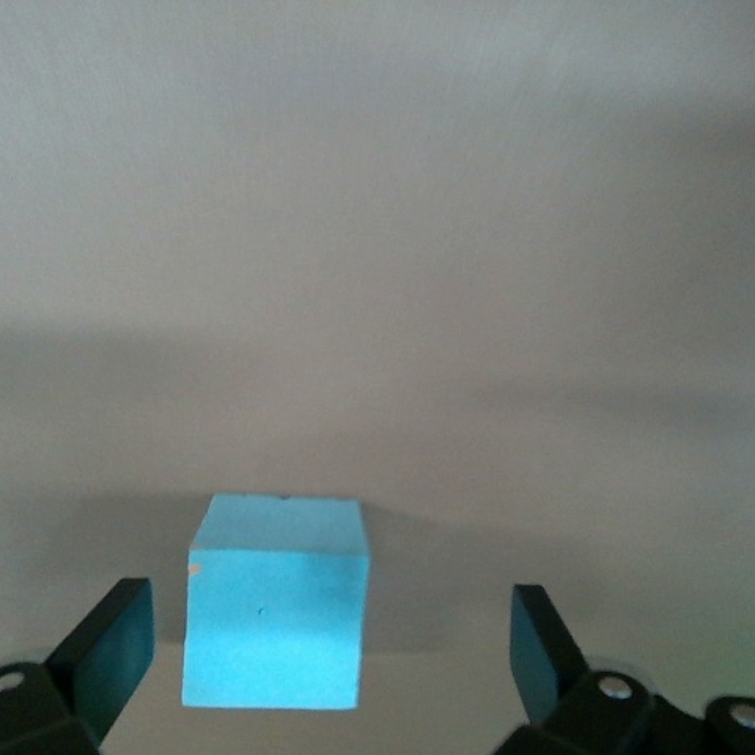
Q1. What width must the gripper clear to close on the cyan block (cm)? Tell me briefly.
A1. About 6.0 centimetres.

